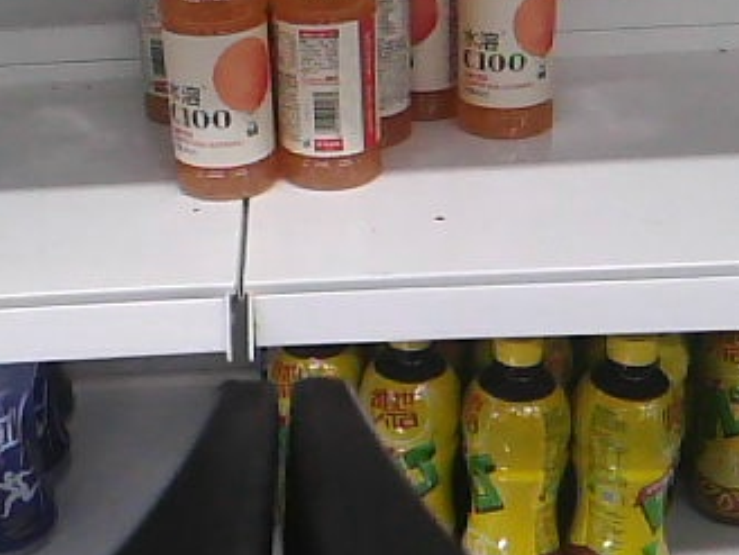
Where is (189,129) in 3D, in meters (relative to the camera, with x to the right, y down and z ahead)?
(-0.107, -0.088, 0.650)

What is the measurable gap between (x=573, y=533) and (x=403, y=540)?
0.70 m

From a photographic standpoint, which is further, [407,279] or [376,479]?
[407,279]

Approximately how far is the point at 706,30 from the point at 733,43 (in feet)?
0.08

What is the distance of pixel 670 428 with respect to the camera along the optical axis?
71.7cm

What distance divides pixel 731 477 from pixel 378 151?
1.170 feet

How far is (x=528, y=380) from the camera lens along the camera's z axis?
2.309ft

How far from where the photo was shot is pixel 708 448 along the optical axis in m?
0.82

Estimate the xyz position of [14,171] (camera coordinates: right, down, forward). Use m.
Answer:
(-0.232, -0.068, 0.710)

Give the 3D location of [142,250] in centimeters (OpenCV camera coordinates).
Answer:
(-12.7, -1.5, 61.5)

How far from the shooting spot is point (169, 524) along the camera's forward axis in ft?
0.28

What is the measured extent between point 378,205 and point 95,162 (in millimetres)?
199

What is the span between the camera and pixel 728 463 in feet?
2.69

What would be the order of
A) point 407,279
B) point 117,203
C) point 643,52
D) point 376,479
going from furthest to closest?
point 643,52, point 117,203, point 407,279, point 376,479

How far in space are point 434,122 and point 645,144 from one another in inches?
5.47

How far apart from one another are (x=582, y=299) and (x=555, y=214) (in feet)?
0.24

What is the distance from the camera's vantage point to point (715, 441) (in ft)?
2.68

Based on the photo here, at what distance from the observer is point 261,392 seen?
11.5 centimetres

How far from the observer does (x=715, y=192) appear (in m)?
0.66

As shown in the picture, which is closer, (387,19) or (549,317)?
(549,317)

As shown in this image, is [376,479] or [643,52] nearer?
[376,479]

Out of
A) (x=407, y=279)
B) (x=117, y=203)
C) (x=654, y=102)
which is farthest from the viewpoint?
(x=654, y=102)

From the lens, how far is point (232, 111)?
2.097ft
